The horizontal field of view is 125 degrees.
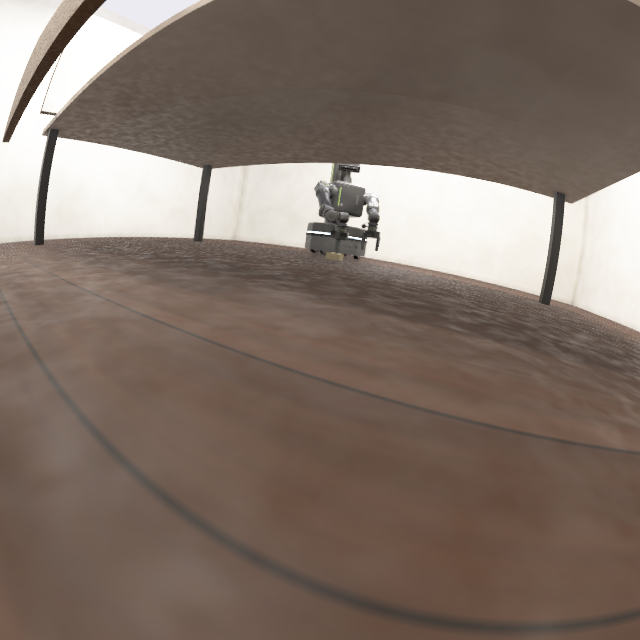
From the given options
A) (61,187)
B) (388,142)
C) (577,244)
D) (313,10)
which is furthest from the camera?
(577,244)

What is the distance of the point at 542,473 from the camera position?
0.099m

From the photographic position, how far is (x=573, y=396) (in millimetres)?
185

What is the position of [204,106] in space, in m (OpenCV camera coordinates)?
(-0.538, -0.994, 1.033)

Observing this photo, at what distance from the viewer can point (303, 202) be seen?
3.904 m

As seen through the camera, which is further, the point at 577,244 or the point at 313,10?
the point at 577,244

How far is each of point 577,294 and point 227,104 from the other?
3.951m

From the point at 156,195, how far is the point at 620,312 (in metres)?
5.039

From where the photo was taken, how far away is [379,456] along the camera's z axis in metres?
0.115

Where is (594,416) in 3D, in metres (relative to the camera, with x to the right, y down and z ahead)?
(0.217, 0.076, 0.150)

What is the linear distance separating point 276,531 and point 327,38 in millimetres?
976

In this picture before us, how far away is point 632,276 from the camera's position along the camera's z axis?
4.832ft

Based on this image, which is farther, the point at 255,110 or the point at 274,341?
the point at 255,110

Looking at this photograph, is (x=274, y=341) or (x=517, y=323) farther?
(x=517, y=323)

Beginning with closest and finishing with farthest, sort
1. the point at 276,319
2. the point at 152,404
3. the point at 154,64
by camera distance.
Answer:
the point at 152,404 < the point at 276,319 < the point at 154,64

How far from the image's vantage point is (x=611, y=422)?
13.8cm

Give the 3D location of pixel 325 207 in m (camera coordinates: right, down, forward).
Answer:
(0.038, -0.770, 1.902)

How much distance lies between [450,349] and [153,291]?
37.2 cm

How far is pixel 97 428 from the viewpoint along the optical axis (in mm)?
95

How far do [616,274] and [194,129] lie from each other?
143.82 inches

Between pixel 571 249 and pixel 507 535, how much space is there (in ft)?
13.276

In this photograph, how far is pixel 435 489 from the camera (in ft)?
0.313

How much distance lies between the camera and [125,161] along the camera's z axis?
2356 mm
